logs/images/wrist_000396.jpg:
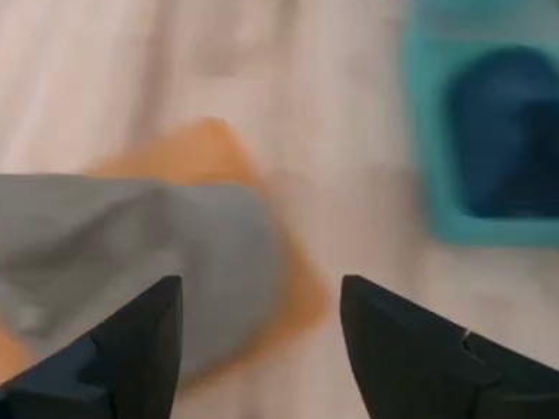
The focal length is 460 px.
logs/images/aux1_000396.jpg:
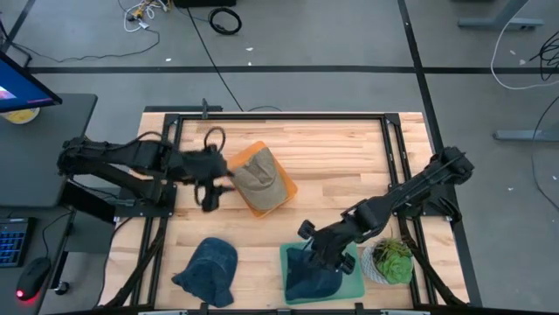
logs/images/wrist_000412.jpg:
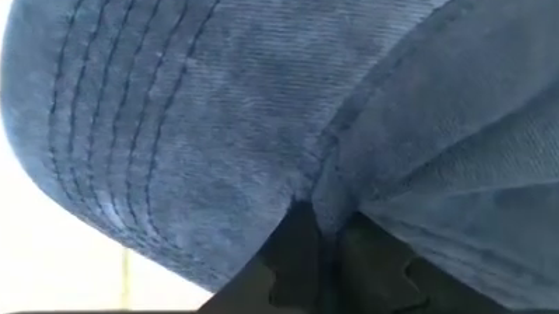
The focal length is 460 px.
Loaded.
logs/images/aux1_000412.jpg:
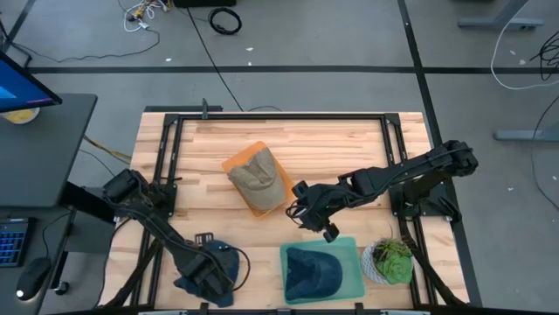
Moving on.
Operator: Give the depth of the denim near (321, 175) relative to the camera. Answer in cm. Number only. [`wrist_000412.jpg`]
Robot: 10.3
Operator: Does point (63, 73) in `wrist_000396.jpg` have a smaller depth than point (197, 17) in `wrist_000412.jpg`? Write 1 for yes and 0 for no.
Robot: 0
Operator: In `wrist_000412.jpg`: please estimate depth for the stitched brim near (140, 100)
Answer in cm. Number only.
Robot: 11.0
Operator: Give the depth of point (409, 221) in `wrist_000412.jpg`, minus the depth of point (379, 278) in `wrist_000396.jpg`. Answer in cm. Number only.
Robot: -30.1
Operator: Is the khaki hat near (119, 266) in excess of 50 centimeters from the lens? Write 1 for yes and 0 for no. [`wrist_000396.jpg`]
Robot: 0
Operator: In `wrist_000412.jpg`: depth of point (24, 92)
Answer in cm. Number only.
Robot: 11.3
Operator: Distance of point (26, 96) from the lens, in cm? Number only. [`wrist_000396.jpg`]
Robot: 45.1
